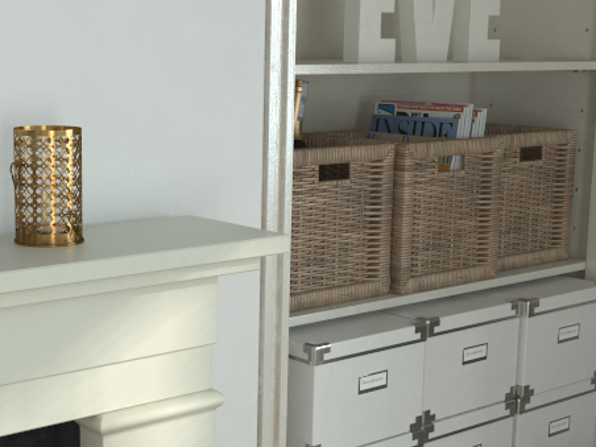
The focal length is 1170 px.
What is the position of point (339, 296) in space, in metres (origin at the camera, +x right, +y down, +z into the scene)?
(0.07, 0.12, 2.02)

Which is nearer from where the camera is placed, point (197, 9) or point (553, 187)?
point (197, 9)

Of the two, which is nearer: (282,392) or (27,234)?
(27,234)

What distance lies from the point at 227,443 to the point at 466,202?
28.4 inches

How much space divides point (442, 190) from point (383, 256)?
0.58 feet

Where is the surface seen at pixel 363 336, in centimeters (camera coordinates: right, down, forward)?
(11, 19, 192)

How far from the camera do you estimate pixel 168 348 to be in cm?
146

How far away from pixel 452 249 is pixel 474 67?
0.33 m

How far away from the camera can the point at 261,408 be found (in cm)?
183

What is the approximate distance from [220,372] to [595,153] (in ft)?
3.44

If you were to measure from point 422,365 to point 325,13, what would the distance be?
0.74m

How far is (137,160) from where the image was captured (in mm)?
1605

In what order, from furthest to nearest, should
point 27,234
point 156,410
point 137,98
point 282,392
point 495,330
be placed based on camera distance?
point 495,330, point 282,392, point 137,98, point 156,410, point 27,234

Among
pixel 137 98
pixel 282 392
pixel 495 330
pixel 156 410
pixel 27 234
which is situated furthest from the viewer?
pixel 495 330

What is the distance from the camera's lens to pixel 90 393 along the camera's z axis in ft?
4.60

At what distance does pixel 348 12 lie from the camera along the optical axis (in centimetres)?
208

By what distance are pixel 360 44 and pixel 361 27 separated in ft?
0.10

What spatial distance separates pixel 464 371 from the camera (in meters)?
2.14

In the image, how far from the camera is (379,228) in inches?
81.9

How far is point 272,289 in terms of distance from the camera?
1.81m

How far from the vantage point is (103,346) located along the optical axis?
4.57ft

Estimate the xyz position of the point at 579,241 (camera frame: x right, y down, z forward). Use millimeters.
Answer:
(584, 39, 2509)

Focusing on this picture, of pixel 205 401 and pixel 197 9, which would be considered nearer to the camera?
pixel 205 401
